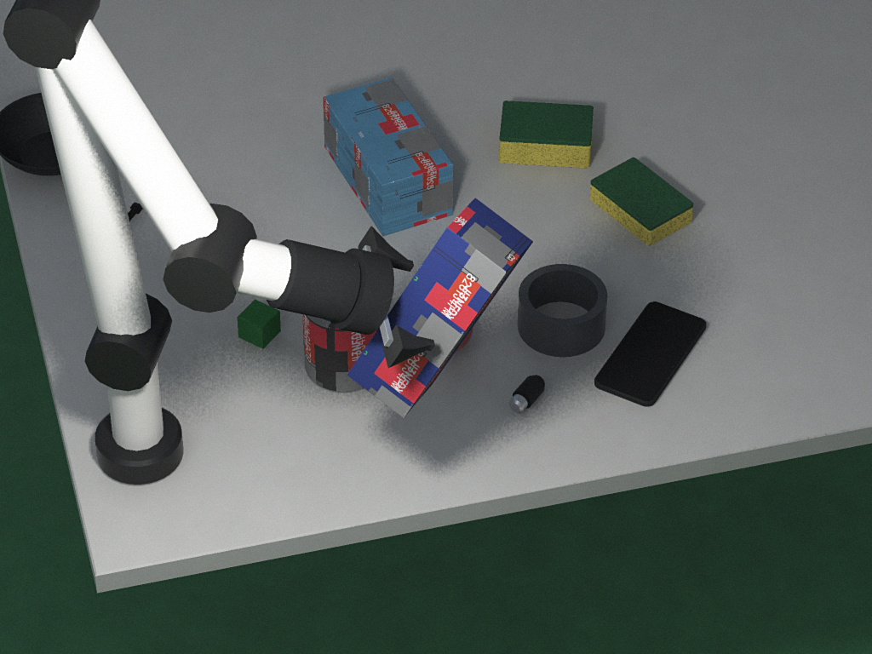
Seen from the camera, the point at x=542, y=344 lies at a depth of 3.05 m.
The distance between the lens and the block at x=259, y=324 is 3.04 m.
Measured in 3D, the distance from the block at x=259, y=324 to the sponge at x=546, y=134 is 0.44 m.
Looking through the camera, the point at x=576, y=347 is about 3.05 m away.
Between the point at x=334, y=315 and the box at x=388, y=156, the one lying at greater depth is the box at x=388, y=156.
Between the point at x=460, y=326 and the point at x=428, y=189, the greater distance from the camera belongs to the point at x=428, y=189.
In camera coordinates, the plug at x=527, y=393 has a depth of 2.99 m.
